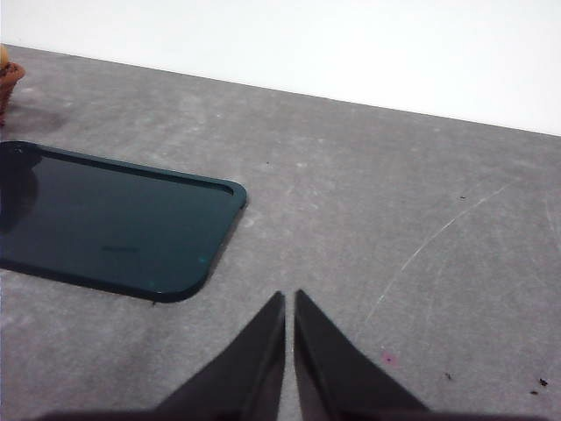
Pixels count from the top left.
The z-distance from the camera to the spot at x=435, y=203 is 0.43 metres.
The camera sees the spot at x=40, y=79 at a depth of 0.60 metres.
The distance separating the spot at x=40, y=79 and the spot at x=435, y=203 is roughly 0.60 metres.
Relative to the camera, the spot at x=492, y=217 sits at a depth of 0.42 metres.
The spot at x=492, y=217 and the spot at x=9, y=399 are 0.43 metres apart.
